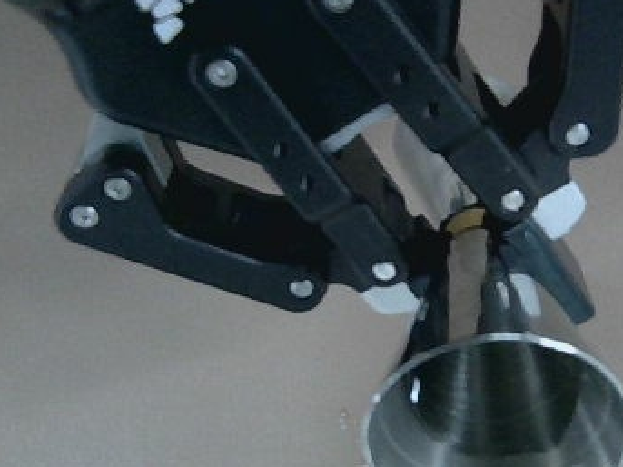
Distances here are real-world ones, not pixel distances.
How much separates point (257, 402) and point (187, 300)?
0.167 ft

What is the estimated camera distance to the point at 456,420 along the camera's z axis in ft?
0.52

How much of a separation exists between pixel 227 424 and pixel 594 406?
23.1 centimetres

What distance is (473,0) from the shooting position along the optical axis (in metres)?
0.31

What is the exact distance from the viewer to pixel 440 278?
0.553 feet

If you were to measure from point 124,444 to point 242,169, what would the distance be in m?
0.13

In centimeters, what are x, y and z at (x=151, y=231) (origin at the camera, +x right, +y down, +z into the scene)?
(-3.2, 0.0, 17.5)

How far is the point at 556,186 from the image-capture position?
17.0 centimetres

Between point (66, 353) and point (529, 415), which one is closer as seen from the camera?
point (529, 415)

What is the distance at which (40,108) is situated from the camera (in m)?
0.36

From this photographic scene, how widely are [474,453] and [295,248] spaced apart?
0.191ft

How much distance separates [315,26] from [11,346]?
27.7cm

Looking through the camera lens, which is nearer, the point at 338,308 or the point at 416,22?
the point at 416,22

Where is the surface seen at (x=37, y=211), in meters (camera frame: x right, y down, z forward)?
(-0.114, -0.009, 0.365)

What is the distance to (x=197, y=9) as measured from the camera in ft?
0.48

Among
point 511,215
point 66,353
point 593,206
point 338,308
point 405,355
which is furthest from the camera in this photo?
point 66,353

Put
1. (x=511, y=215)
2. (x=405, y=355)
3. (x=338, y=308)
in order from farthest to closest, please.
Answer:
1. (x=338, y=308)
2. (x=511, y=215)
3. (x=405, y=355)

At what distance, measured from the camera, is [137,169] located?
0.17 meters

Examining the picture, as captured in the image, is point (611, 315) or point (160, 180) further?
point (611, 315)

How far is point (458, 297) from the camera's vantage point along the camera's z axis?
0.503 ft

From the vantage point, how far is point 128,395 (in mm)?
366

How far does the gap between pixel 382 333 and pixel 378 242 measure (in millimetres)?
165

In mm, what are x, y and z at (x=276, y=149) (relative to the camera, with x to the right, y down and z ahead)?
(-6, -16, 159)
